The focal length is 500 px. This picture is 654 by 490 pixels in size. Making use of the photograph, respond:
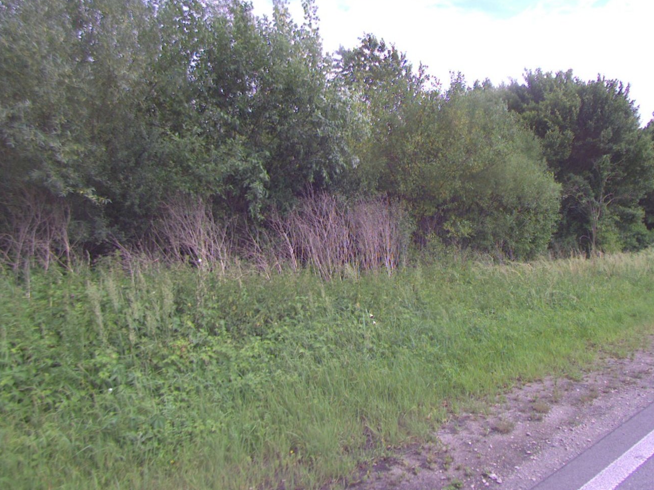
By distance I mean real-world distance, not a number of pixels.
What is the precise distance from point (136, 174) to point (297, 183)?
3813 mm

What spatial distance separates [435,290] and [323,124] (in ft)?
11.9

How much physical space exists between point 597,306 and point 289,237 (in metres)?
5.94

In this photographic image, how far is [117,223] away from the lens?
26.5ft

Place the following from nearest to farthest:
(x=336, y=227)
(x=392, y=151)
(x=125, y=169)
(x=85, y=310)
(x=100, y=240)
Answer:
(x=85, y=310) → (x=125, y=169) → (x=100, y=240) → (x=336, y=227) → (x=392, y=151)

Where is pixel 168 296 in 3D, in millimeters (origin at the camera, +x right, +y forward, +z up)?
(-1623, 5124, -508)

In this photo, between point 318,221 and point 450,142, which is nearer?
point 318,221

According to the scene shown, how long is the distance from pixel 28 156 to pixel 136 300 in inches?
139

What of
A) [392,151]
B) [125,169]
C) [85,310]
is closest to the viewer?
[85,310]

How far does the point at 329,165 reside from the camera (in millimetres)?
10767

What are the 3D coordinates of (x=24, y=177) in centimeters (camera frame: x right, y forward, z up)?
(-421, 694, 91)

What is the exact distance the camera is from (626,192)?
23579mm

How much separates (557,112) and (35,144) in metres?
23.4

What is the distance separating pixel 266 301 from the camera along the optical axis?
238 inches

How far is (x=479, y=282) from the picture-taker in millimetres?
9623

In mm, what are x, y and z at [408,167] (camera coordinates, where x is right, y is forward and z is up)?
(2240, 13617, 2052)

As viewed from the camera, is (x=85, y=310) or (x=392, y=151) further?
(x=392, y=151)

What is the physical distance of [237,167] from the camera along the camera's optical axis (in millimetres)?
9462

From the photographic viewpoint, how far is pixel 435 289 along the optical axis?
823 cm

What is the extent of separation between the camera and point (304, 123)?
34.5 feet

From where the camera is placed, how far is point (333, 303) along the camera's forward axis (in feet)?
22.0

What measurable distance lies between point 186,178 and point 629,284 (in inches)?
410

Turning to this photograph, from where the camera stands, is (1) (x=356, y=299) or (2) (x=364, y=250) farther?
(2) (x=364, y=250)
